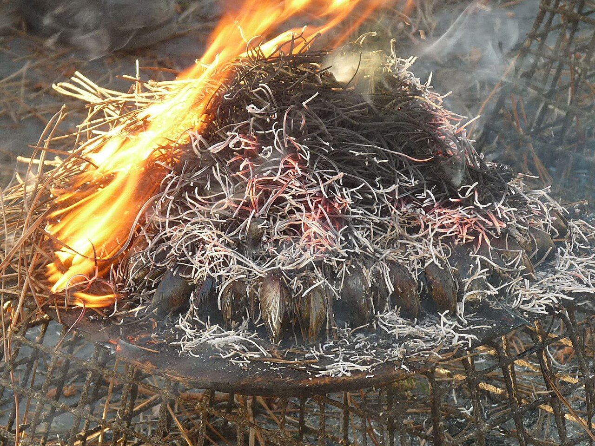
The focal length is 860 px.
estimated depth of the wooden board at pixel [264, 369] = 64.5 cm
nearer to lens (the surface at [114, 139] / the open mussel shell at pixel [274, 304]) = the open mussel shell at pixel [274, 304]
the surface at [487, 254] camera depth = 72.5 cm
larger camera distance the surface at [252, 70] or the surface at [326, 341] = the surface at [252, 70]
